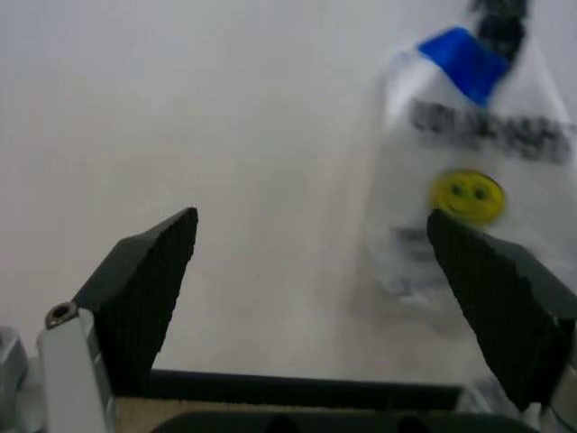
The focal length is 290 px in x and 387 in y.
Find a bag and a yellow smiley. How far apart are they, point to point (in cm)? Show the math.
Bag: at (478, 148), depth ≈ 44.8 cm
Yellow smiley: at (465, 194), depth ≈ 46.5 cm
Difference in the image plane ≈ 5.3 cm
Depth difference = 46.5 - 44.8 = 1.7 cm
Straight-line distance = sqrt(difference in the image plane^2 + depth difference^2) = sqrt(5.3^2 + 1.7^2) = 5.6 cm
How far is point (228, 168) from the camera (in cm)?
46.0
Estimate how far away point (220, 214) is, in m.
0.479
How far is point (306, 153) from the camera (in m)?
0.464
